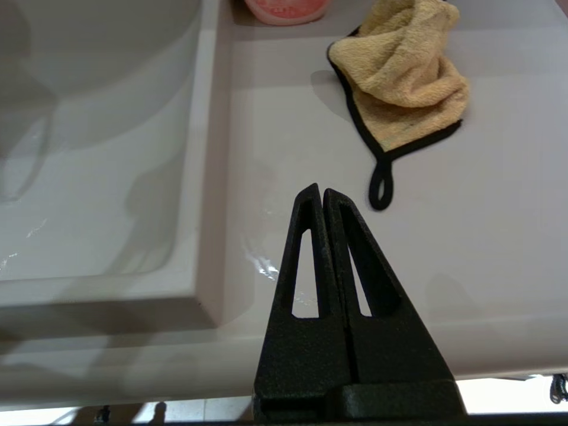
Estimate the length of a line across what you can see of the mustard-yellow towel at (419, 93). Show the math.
Real span ≈ 10.2 cm
Endpoints: (350, 113), (466, 80)
Span in pixels = √((466 − 350)² + (113 − 80)²) = 121 px
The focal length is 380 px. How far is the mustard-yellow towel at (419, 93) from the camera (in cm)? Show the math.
Depth = focal length × real span / span in pixels = 380 × 10.2 / 121 = 32.0 cm
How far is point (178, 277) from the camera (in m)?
0.217
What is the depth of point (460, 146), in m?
0.330
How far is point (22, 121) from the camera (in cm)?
41.7
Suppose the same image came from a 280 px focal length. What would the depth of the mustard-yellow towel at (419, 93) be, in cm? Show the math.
Depth = focal length × real span / span in pixels = 280 × 10.2 / 121 = 23.6 cm
